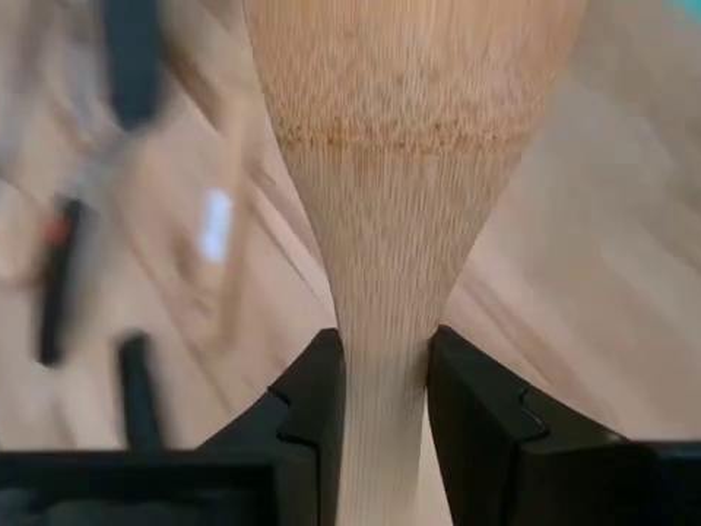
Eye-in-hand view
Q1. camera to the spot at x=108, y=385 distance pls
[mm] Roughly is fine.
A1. About 302 mm

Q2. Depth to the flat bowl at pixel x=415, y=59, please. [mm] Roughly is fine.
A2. About 71 mm

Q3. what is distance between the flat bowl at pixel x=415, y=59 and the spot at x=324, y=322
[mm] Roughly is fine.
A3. About 166 mm

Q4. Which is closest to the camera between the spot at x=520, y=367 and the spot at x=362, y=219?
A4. The spot at x=362, y=219

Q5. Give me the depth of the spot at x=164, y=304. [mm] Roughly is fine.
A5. About 282 mm

